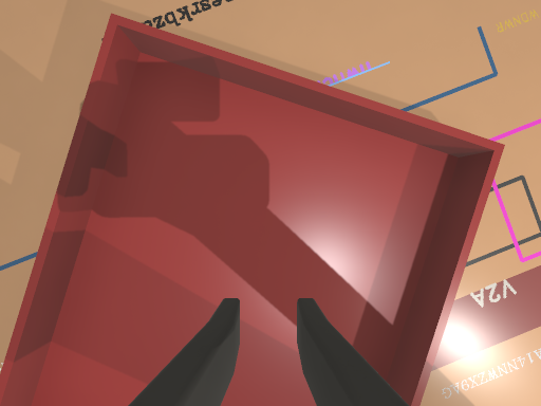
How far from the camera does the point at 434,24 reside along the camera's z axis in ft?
0.80

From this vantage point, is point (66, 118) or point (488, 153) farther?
point (66, 118)

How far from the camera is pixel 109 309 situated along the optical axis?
0.776 ft

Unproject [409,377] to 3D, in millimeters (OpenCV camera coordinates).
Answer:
(103, 130, 218)

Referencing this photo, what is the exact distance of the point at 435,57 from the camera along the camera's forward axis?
243mm

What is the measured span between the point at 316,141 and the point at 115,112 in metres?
0.16

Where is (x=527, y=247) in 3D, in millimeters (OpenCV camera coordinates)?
(218, 38, 249)

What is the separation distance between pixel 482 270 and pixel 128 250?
29.4 cm

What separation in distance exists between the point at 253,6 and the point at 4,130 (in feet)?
0.73

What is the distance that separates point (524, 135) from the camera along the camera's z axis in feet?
0.81

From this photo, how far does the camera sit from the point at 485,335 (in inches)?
9.84

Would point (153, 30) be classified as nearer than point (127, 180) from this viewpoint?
Yes

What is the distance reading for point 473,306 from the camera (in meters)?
0.25

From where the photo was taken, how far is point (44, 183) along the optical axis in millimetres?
236

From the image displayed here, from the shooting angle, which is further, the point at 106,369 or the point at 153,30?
the point at 106,369

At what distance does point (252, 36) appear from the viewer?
9.38 inches

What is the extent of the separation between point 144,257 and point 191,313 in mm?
59

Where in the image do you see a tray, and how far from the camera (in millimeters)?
(245, 220), 238 millimeters
